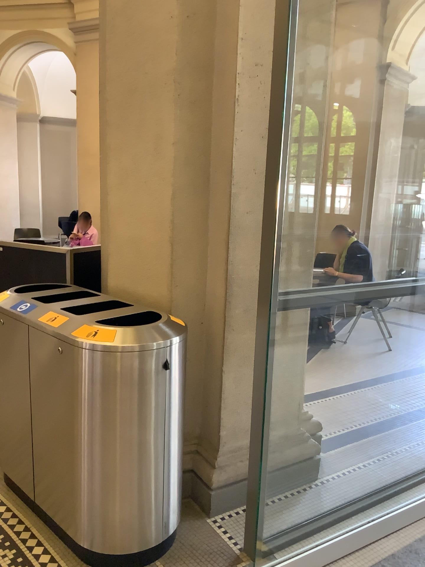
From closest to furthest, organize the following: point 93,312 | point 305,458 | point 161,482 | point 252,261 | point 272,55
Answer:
point 272,55 < point 161,482 < point 93,312 < point 252,261 < point 305,458

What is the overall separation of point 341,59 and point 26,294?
2058 millimetres

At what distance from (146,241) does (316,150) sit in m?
0.99

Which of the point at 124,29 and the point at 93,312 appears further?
the point at 124,29

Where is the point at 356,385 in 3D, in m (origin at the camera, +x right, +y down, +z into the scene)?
(1.20, 0.87, 3.98)

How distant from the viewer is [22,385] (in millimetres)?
2211

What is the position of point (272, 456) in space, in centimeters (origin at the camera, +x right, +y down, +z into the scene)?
(31, 93, 251)

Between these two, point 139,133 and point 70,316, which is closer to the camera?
point 70,316

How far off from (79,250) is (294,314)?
4.62 ft

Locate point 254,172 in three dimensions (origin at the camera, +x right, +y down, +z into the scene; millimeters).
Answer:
(187, -497, 2152)

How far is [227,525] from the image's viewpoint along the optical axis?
2.24 m

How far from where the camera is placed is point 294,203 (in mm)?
2357

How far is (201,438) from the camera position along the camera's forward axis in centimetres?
245

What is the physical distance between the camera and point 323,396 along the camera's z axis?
3752mm

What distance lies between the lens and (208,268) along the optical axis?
2330 mm

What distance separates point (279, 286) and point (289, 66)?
1.01 m

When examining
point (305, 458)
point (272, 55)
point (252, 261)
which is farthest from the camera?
point (305, 458)

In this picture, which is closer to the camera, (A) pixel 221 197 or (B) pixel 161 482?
(B) pixel 161 482

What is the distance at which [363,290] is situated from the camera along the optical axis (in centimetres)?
215

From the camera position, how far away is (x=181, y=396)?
8.09 feet

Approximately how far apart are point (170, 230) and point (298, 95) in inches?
34.8

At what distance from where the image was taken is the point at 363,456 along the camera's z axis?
2.91 metres

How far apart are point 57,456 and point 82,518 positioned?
289 millimetres
